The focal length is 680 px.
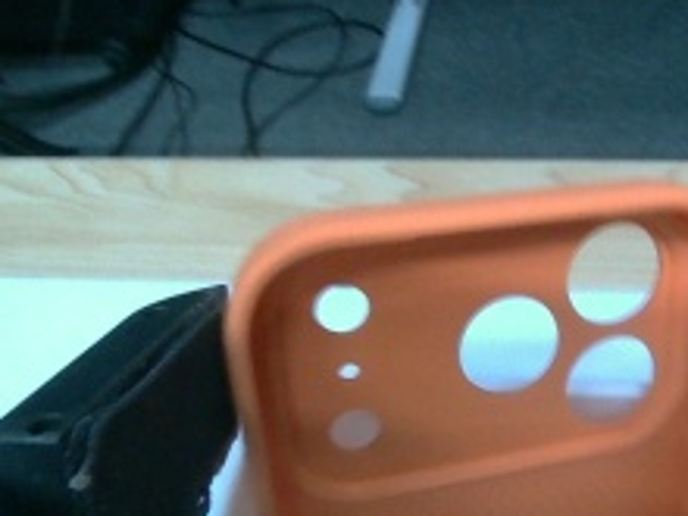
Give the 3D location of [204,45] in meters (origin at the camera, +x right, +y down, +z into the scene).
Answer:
(-0.303, -0.479, 1.621)

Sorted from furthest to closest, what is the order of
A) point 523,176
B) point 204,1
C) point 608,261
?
1. point 204,1
2. point 523,176
3. point 608,261

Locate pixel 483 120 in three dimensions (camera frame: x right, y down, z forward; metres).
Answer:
(0.275, -0.269, 1.315)

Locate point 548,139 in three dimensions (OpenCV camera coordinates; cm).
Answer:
(38.9, -22.6, 125.2)

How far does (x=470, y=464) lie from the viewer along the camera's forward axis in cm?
10.1

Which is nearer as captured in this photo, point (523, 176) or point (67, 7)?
point (523, 176)

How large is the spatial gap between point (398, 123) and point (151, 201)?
1.039m

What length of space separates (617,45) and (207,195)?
1.323 meters

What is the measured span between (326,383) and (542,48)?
58.64 inches

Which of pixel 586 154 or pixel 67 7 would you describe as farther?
pixel 67 7

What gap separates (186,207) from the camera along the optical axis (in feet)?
1.130

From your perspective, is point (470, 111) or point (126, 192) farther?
point (470, 111)

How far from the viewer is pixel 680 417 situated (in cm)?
10.2

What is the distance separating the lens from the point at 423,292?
9.2cm

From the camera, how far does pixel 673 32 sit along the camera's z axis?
1.411m

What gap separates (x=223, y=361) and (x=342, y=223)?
2.4 cm

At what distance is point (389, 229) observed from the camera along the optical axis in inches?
3.35

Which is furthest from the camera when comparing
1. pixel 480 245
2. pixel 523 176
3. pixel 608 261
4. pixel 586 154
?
pixel 586 154

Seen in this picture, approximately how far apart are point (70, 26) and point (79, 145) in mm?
248

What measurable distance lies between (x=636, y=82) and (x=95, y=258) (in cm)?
126.9

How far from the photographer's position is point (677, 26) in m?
1.426

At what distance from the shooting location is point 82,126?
58.23 inches

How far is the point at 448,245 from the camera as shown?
3.53 inches
